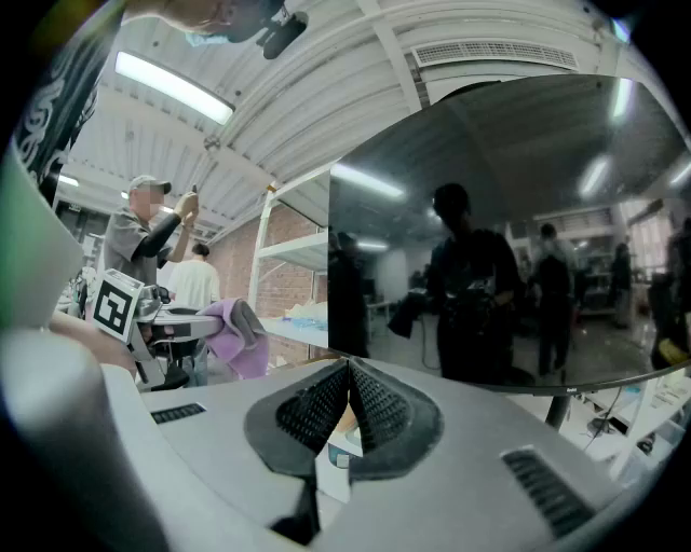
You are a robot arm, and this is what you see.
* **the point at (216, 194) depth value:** 220.2 cm
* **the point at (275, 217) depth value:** 208.8 cm
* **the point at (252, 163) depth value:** 172.3 cm
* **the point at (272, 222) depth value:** 211.2 cm
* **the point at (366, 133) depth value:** 140.5 cm
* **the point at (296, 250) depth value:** 82.5 cm
